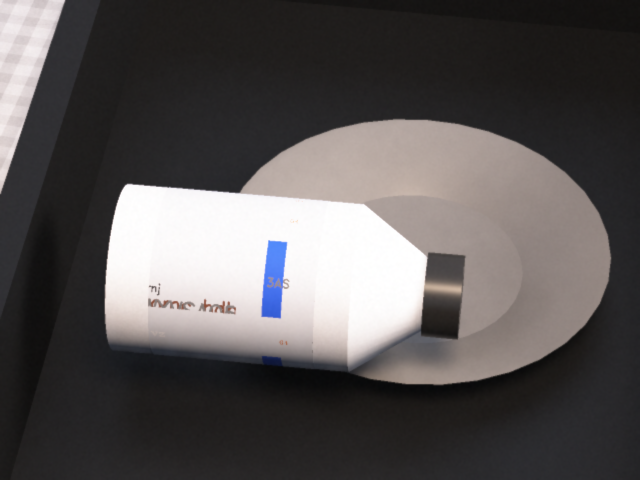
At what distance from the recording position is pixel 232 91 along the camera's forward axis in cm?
95.3

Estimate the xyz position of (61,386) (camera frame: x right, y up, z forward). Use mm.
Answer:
(-95, -54, 826)

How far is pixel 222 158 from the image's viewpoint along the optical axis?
921 mm

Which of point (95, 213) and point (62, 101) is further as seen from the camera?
point (95, 213)

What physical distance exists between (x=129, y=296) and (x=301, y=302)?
6.0 centimetres

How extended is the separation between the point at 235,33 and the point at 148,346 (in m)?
0.229

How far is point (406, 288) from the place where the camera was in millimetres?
782

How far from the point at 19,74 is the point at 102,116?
0.071 m

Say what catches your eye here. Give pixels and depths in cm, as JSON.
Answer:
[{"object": "bottle", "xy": [269, 280], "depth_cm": 77.3}]

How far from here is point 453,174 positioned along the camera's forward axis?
90.3 centimetres

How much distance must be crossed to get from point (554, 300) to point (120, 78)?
21.6 centimetres

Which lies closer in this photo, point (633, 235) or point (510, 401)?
point (510, 401)

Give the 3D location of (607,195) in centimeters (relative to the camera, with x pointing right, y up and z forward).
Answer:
(11.6, 1.8, 91.0)

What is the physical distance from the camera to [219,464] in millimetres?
800

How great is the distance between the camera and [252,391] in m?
0.826

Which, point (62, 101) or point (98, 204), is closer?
point (62, 101)

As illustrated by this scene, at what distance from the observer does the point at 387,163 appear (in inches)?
35.64

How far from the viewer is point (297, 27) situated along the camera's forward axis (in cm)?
98.6
